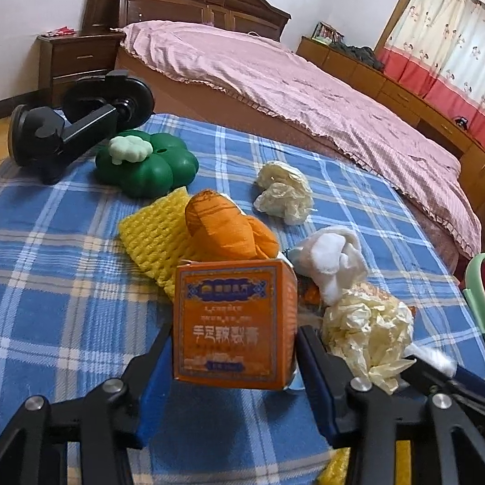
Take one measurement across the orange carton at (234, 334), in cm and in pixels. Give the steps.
Actual span ≈ 4.7 cm
Endpoints: (234, 387), (236, 261)
Span in pixels = sqrt((236 - 234)^2 + (387 - 261)^2) = 126 px
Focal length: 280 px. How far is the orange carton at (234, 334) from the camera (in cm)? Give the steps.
Distance from the camera = focal length * actual span / span in pixels = 280 * 4.7 / 126 = 10.4 cm
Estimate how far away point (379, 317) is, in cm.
15.5
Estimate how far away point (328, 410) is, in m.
0.07
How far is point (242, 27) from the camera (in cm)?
187.1
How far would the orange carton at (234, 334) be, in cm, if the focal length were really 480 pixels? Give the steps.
Distance from the camera = focal length * actual span / span in pixels = 480 * 4.7 / 126 = 17.9 cm
